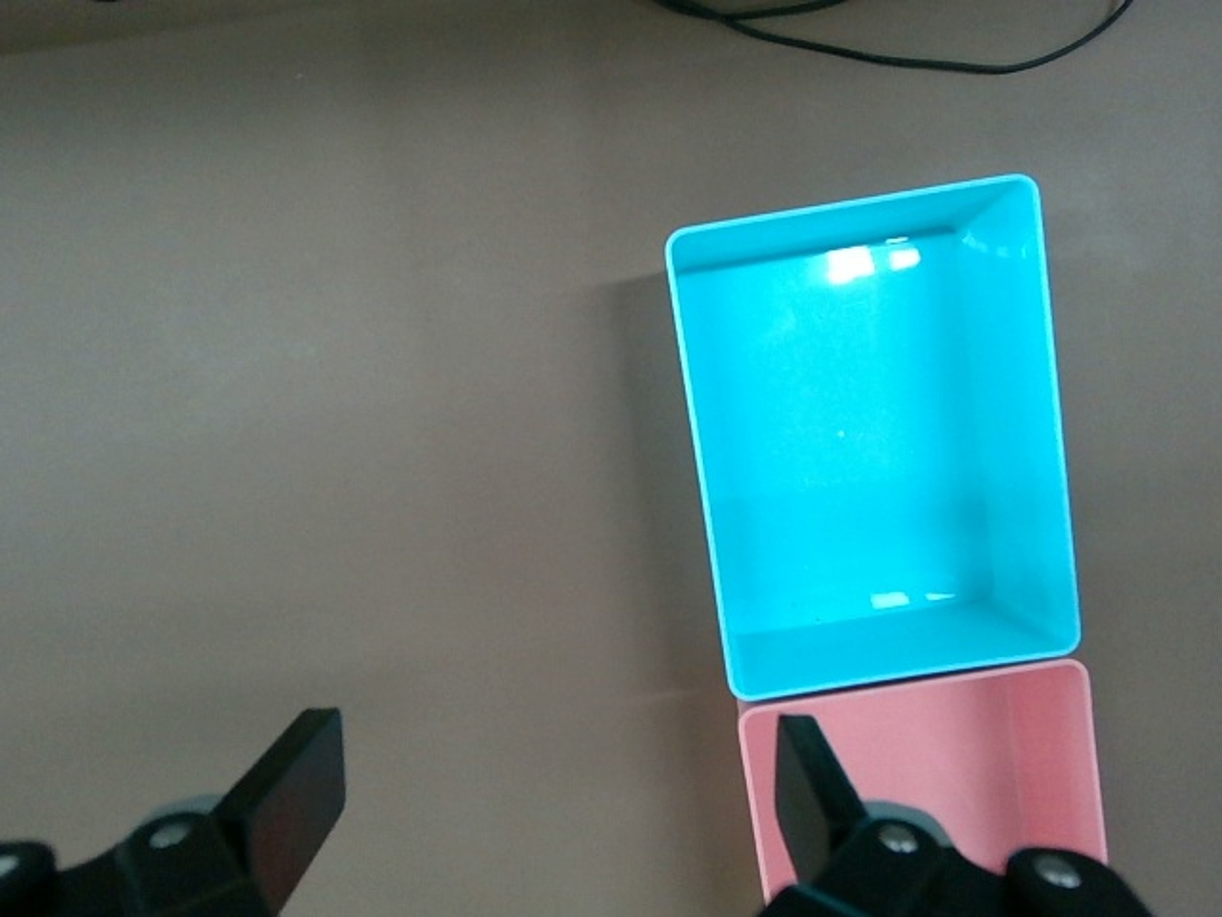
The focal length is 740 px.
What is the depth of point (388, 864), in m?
0.63
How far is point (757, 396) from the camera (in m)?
0.58
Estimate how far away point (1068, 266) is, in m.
0.56
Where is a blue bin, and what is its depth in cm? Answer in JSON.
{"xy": [867, 339], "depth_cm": 57.4}
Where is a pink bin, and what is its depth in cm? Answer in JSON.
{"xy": [986, 749], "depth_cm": 60.0}
